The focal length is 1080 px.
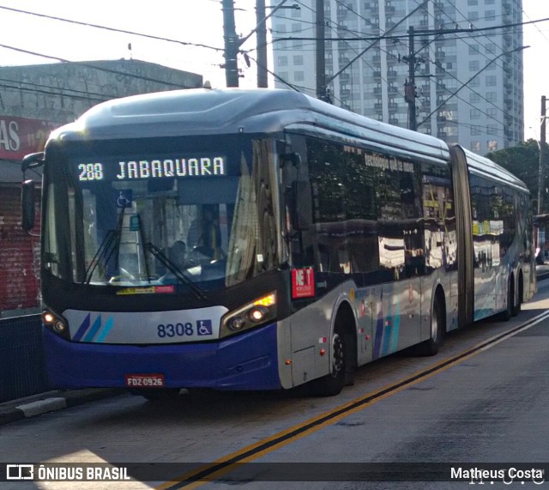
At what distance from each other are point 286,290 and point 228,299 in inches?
27.4

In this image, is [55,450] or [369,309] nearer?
[55,450]

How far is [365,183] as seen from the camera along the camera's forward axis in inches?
539

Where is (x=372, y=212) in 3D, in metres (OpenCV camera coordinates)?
(1.26, -0.42, 13.90)

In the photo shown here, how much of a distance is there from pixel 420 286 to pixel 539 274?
36192 mm

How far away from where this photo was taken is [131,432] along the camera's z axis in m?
10.5

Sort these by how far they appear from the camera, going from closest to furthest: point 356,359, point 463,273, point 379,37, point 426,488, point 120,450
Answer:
point 426,488 → point 120,450 → point 356,359 → point 463,273 → point 379,37

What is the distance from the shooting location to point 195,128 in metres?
10.7

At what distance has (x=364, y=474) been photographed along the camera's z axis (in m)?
7.86

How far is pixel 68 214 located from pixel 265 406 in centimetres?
306

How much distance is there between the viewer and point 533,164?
78750mm

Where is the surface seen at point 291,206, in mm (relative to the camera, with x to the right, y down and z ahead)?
(170, -393, 11023)

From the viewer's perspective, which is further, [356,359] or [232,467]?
[356,359]

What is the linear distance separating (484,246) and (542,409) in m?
10.7

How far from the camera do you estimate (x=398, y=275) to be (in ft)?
49.1

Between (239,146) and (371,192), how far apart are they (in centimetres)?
369

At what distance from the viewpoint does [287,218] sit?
1089 centimetres

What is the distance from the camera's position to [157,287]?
34.5ft

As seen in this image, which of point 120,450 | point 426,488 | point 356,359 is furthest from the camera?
point 356,359

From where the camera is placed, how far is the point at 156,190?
1056 cm

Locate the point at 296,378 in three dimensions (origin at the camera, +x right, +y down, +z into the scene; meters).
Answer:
(0.22, 1.35, 10.97)

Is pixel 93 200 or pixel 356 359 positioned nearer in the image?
pixel 93 200

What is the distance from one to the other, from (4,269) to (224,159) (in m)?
16.2
